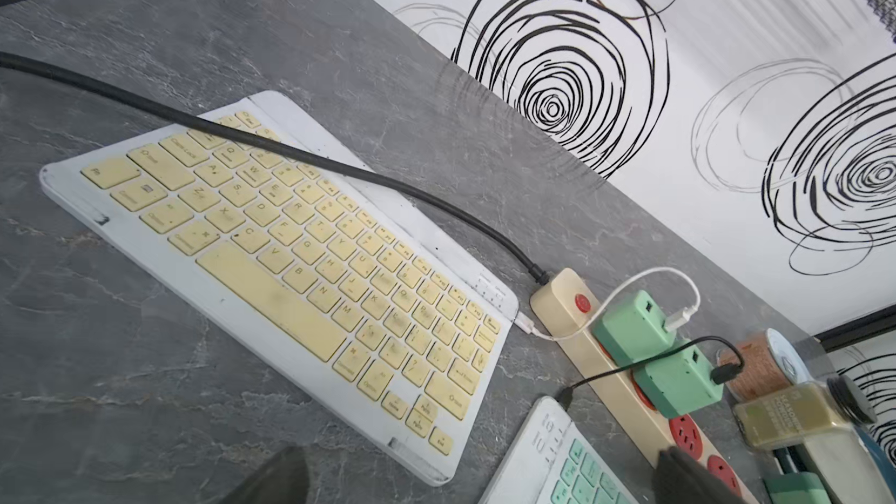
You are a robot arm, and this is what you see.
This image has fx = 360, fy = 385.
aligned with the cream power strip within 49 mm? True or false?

False

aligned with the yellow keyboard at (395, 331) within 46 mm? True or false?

False

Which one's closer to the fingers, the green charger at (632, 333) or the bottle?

The green charger

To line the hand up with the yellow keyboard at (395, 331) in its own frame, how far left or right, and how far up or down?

Left: 55 mm, down: 55 mm

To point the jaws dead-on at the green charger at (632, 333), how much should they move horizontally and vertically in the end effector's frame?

Right: 112 mm, down: 85 mm

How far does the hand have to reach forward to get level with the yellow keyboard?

119 mm

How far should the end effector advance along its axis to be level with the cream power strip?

185 mm

